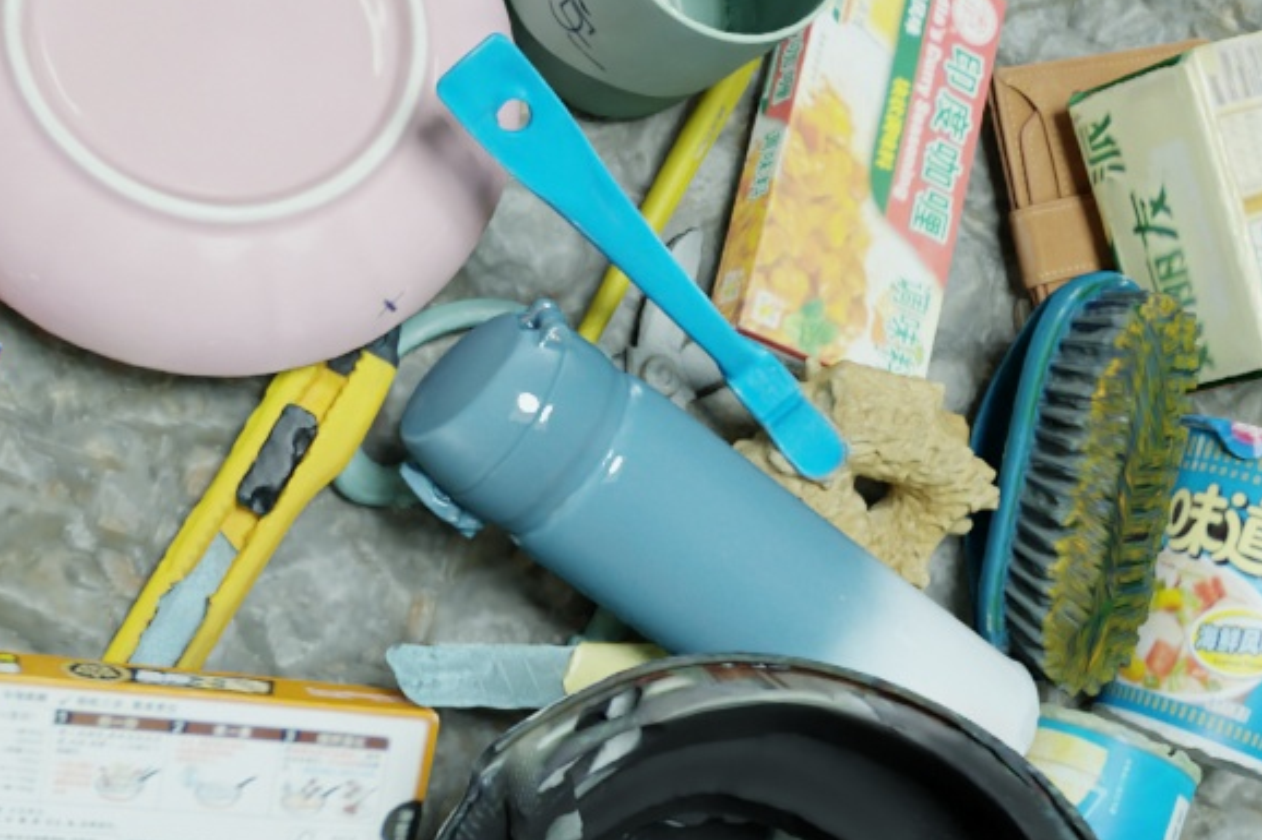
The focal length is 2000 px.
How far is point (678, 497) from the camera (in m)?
0.58
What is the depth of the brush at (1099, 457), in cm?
68.8
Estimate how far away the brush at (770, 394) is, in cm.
61.8
